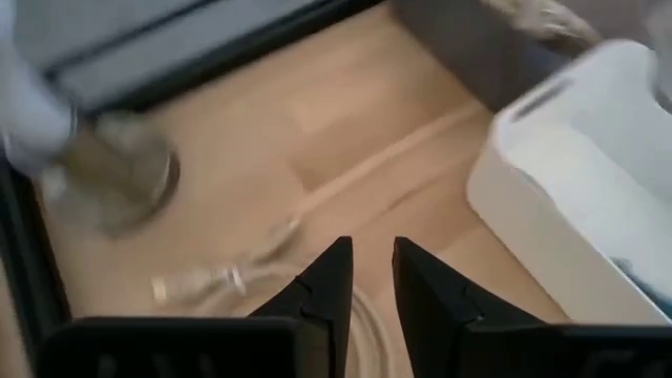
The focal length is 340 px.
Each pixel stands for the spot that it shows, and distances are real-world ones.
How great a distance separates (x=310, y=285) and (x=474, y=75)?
0.969ft

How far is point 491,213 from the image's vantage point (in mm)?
253

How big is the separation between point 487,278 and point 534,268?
0.108 feet

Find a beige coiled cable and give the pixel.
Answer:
[226, 282]

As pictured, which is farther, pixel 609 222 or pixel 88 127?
pixel 609 222

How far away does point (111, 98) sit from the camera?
0.970ft

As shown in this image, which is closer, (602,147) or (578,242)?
(578,242)

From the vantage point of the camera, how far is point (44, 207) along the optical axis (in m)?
0.271

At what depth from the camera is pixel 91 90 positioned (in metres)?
0.303

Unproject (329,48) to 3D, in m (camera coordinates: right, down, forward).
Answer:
(-0.010, -0.144, 0.339)

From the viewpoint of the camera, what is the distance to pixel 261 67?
329mm

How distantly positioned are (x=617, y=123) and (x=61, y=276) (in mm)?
443

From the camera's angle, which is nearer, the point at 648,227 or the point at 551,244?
the point at 551,244

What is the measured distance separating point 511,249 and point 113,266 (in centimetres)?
30.0

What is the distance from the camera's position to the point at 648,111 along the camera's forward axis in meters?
0.247

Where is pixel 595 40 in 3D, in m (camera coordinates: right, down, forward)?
(0.196, -0.116, 0.257)

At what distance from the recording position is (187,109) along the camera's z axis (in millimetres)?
310

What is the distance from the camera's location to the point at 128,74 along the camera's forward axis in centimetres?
32.1
